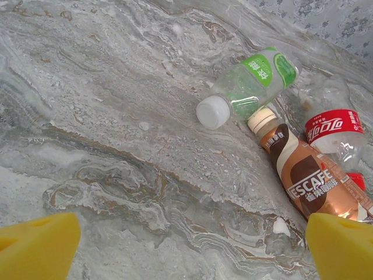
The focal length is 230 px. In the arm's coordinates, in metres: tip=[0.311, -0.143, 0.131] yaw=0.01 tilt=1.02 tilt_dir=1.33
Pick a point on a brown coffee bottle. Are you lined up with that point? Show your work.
Brown coffee bottle: pixel (303, 175)
Spot straight below the gripper: (140, 249)
Gap right in the image ≈ 0.147 m
Gap up in the image ≈ 0.068 m
Image right, in the arm's axes = (cos(yaw), sin(yaw)) = (cos(0.01), sin(0.01)) = (1.000, 0.010)
Image up, in the arm's axes = (-sin(yaw), cos(yaw)) = (-0.010, 1.000)
Move = gap right × image right + gap up × image up = 0.147 × (1.000, 0.010) + 0.068 × (-0.010, 1.000) = (0.146, 0.069) m
New position = tip + move = (0.311, -0.143) + (0.146, 0.069) = (0.457, -0.074) m
Distance to move = √(0.146² + 0.069²) = 0.161 m
Lined up (within 0.02 m)? 0.161 ≥ 0.02, so no
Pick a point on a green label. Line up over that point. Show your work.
Green label: pixel (263, 70)
Spot straight below the gripper: (140, 249)
Gap right in the image ≈ 0.107 m
Gap up in the image ≈ 0.180 m
Image right, in the arm's axes = (cos(yaw), sin(yaw)) = (cos(0.01), sin(0.01)) = (1.000, 0.010)
Image up, in the arm's axes = (-sin(yaw), cos(yaw)) = (-0.010, 1.000)
Move = gap right × image right + gap up × image up = 0.107 × (1.000, 0.010) + 0.180 × (-0.010, 1.000) = (0.105, 0.181) m
New position = tip + move = (0.311, -0.143) + (0.105, 0.181) = (0.416, 0.038) m
Distance to move = √(0.105² + 0.181²) = 0.209 m
Lined up already (within 0.02 m)? 0.209 ≥ 0.02, so no
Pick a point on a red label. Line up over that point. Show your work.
Red label: pixel (335, 125)
Spot straight below the gripper: (140, 249)
Gap right in the image ≈ 0.203 m
Gap up in the image ≈ 0.133 m
Image right, in the arm's axes = (cos(yaw), sin(yaw)) = (cos(0.01), sin(0.01)) = (1.000, 0.010)
Image up, in the arm's axes = (-sin(yaw), cos(yaw)) = (-0.010, 1.000)
Move = gap right × image right + gap up × image up = 0.203 × (1.000, 0.010) + 0.133 × (-0.010, 1.000) = (0.202, 0.135) m
New position = tip + move = (0.311, -0.143) + (0.202, 0.135) = (0.513, -0.008) m
Distance to move = √(0.202² + 0.135²) = 0.243 m
Lined up already (within 0.02 m)? 0.243 ≥ 0.02, so no
